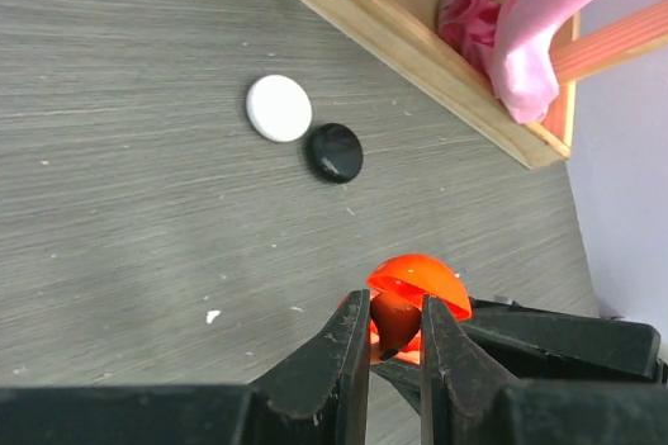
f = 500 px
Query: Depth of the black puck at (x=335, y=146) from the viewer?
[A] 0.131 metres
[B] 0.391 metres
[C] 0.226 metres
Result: [B] 0.391 metres
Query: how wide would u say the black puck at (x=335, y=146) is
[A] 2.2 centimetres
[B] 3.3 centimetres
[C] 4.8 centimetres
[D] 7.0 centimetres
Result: [C] 4.8 centimetres
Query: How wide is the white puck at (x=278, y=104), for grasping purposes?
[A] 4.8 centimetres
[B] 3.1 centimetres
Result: [A] 4.8 centimetres
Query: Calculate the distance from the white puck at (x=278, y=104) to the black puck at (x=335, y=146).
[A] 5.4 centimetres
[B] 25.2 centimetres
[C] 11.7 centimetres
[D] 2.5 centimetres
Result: [A] 5.4 centimetres
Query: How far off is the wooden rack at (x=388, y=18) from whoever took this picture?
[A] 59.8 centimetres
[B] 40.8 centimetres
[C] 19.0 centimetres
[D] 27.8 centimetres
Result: [B] 40.8 centimetres
